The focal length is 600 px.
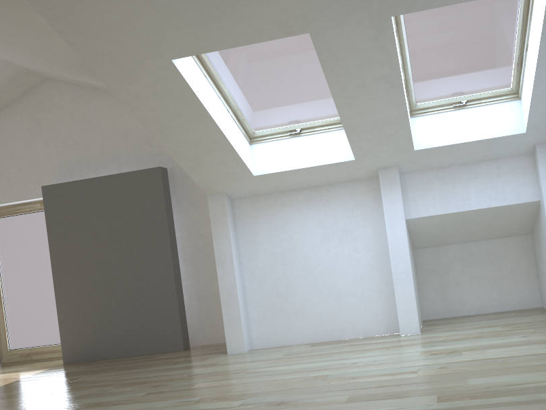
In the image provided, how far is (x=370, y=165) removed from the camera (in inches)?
237

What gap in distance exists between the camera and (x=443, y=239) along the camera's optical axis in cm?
667

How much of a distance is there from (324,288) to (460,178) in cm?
183

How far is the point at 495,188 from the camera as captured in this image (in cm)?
592

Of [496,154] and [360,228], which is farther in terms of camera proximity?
[360,228]

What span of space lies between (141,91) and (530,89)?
3222 mm

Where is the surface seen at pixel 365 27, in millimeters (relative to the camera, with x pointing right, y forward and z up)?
(656, 4289, 1252)

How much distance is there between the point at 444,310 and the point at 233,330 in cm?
244

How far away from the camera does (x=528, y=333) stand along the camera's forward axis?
16.4ft

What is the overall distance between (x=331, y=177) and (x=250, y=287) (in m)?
1.49

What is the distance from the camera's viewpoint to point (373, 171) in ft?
20.2

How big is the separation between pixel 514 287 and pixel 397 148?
90.9 inches

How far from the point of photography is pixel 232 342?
6.40 meters

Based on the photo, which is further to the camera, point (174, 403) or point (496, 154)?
point (496, 154)

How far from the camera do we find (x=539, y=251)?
623 centimetres

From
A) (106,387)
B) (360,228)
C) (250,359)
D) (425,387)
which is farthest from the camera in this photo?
(360,228)

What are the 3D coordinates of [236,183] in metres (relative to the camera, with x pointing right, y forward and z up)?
(-0.38, 6.36, 0.21)

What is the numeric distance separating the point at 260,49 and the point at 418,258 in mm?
3185

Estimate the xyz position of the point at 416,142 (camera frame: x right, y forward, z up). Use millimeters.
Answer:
(1397, 5779, 608)

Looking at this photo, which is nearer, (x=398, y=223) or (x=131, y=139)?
(x=398, y=223)

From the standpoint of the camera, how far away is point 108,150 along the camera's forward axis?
26.4ft

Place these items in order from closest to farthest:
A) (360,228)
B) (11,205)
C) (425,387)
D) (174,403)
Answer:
(425,387)
(174,403)
(360,228)
(11,205)

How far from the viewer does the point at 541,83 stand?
4839 mm
